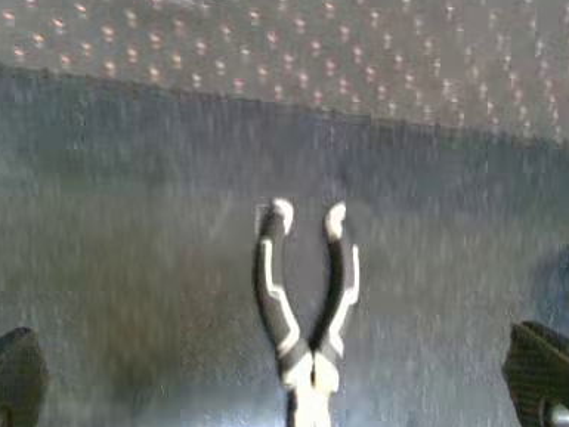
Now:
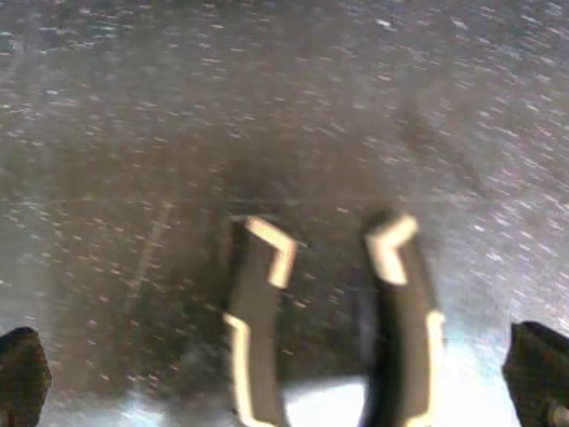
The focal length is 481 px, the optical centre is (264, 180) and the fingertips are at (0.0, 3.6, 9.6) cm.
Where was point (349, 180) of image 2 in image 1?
[316, 195]
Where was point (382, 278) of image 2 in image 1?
[332, 236]
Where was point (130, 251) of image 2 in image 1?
[212, 216]
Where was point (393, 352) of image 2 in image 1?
[337, 271]
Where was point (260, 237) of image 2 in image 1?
[279, 205]
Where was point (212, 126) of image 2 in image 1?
[252, 165]
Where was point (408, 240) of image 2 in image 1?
[343, 217]
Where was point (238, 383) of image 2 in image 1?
[266, 269]
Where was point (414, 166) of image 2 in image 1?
[345, 192]
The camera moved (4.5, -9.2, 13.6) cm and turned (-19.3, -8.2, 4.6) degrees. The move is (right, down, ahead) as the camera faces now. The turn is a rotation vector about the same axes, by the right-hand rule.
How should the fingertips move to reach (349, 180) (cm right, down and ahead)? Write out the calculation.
In image 1: (316, 195)
Lens distortion: small
Corrected for the turn = (316, 195) rotated by (19.3, 8.2, -4.6) degrees = (387, 19)
Parallax in y = 19 - 180 = -161 px
Pixels from centre = 19 - 180 = -161 px
Depth = (focal length × move down - pixels from centre × move ahead) / parallax = (481 × (-9.2) - (-161) × 13.6) / (-161) = (-4425.2 - (-2189.6)) / (-161) = -2235.6 / (-161) = 13.9 cm
Right of the camera = (x - centre x) × depth / focal length = (349 - 264) × 13.9 / 481 = 2.5 cm
Down from the camera = (y - centre y) × depth / focal length = (180 - 180) × 13.9 / 481 = 0.0 cm
From the fingertips = (right, down, depth) - fingertips = (2.5, 0.0, 13.9) - (0.0, 3.6, 9.6) = (2.5, -3.6, 4.3) cm
Between the fingers? no
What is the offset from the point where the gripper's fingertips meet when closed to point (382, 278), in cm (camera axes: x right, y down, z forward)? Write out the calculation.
In image 1: (332, 236)
Lens distortion: small
Corrected for the turn = (332, 236) rotated by (19.3, 8.2, -4.6) degrees = (405, 62)
Parallax in y = 62 - 278 = -216 px
Pixels from centre = 62 - 180 = -118 px
Depth = (focal length × move down - pixels from centre × move ahead) / parallax = (481 × (-9.2) - (-118) × 13.6) / (-216) = (-4425.2 - (-1604.8)) / (-216) = -2820.4 / (-216) = 13.1 cm
Right of the camera = (x - centre x) × depth / focal length = (382 - 264) × 13.1 / 481 = 3.2 cm
Down from the camera = (y - centre y) × depth / focal length = (278 - 180) × 13.1 / 481 = 2.7 cm
From the fingertips = (right, down, depth) - fingertips = (3.2, 2.7, 13.1) - (0.0, 3.6, 9.6) = (3.2, -0.9, 3.5) cm
Between the fingers? no
